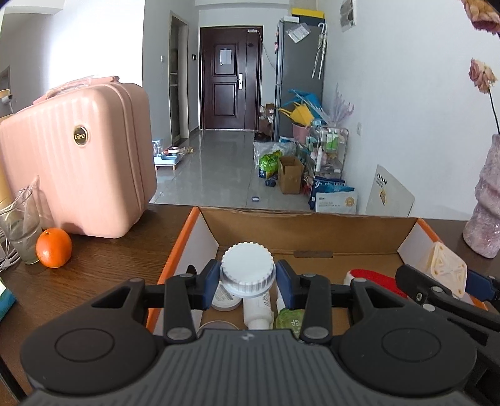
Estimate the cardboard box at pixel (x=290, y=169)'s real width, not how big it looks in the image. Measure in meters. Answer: 0.23 m
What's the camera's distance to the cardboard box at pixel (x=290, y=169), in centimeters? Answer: 205 cm
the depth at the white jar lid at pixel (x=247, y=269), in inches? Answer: 5 in
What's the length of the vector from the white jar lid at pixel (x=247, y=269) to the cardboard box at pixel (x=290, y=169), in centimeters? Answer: 198 cm
